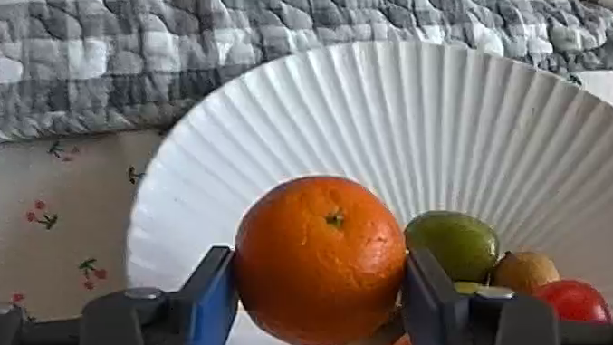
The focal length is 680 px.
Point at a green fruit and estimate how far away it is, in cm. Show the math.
Location: (467, 249)
Edges: (417, 215), (492, 268)
Span in pixels = √((492 - 417)² + (268 - 215)²) = 92 px
Physical span ≈ 3.2 cm
Distance from the camera = focal length · physical span / span in pixels = 680 · 3.2 / 92 = 23.7 cm
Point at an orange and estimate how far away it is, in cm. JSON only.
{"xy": [317, 249], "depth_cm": 13.5}
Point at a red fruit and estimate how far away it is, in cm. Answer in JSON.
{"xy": [573, 298], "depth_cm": 18.9}
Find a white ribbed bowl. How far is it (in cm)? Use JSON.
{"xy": [493, 138], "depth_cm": 27.3}
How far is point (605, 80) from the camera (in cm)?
31.6
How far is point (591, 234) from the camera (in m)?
0.246
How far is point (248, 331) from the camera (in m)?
0.193
